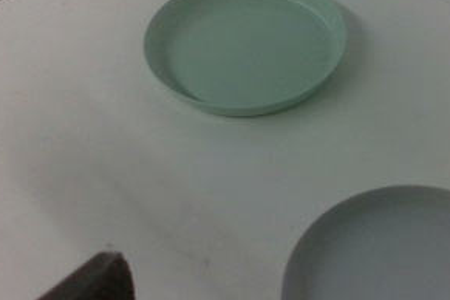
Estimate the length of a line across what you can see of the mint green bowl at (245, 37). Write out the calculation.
Actual size ≈ 18.7 cm
Opposite edges: (144, 45), (345, 45)
Size in the image = 345 - 144 = 201 px
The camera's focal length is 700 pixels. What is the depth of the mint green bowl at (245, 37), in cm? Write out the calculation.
Distance from the camera = focal length * actual size / size in the image = 700 * 18.7 / 201 = 65.1 cm
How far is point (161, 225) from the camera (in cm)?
52.8
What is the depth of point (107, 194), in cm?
54.7
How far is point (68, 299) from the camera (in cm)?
9.7
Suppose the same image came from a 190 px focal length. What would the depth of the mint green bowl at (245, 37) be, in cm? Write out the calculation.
Distance from the camera = focal length * actual size / size in the image = 190 * 18.7 / 201 = 17.7 cm
